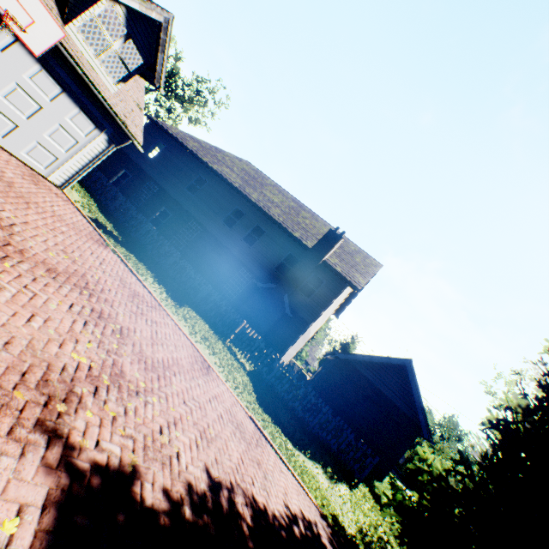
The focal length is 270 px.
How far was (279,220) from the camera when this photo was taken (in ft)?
59.7

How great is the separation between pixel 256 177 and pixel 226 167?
2.93m

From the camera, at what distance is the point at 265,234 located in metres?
17.9

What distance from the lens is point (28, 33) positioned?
715 cm

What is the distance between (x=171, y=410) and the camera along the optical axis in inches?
191

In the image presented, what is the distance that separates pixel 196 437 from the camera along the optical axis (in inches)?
191

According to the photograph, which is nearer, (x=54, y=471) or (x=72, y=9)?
(x=54, y=471)

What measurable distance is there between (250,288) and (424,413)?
11.2m

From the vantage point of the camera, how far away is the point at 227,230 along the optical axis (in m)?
18.4

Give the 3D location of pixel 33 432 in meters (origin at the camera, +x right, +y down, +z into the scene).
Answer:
(-2.26, 1.48, 2.57)

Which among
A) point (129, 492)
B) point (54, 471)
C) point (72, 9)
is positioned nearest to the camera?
point (54, 471)

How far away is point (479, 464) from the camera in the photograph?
9430 mm

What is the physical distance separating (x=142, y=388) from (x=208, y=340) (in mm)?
5977

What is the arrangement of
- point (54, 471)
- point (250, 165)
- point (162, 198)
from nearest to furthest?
point (54, 471) < point (162, 198) < point (250, 165)

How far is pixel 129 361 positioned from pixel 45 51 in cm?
897

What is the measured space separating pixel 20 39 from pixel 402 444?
812 inches

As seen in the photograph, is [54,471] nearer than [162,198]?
Yes

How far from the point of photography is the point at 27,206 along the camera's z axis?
21.8ft

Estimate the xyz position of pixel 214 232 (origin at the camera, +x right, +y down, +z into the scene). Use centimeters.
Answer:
(-406, -279, 1842)

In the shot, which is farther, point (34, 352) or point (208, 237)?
point (208, 237)

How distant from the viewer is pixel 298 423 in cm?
1156

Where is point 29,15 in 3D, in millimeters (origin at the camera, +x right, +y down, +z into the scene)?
(-6210, -6559, 6961)

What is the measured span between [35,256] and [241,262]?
1271cm
